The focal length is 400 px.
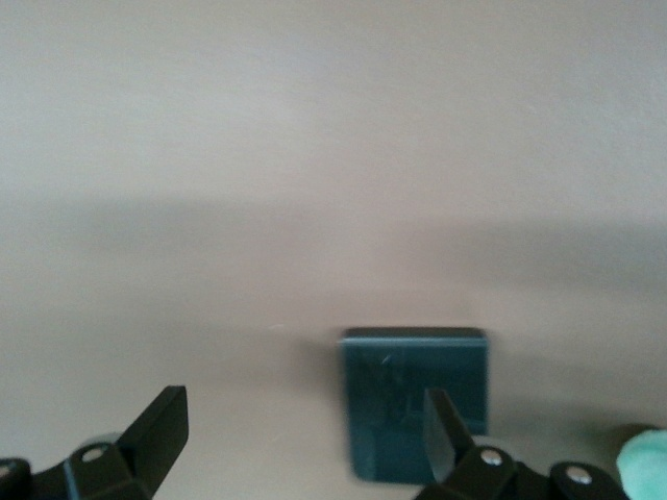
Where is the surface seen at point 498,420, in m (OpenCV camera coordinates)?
(0.088, 0.091, 0.216)

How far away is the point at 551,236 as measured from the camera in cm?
19.2

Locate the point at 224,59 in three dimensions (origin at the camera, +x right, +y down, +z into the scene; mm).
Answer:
(-56, -97, 202)

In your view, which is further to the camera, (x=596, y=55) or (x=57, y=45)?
(x=57, y=45)

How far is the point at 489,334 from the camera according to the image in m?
0.21

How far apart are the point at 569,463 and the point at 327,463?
6.68 inches

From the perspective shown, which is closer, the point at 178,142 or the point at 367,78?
the point at 367,78

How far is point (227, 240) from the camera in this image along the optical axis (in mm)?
221

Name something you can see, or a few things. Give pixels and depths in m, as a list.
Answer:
- phone [401,400]: 0.218 m

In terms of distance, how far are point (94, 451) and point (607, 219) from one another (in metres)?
0.22

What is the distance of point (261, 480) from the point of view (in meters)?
0.25

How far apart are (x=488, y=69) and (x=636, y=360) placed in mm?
159

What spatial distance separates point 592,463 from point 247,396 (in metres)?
0.19

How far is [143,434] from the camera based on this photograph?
0.12 m

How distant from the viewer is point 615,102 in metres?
0.18

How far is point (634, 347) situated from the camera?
0.642ft

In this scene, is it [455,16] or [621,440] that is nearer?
[455,16]

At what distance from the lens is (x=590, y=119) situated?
0.18 m
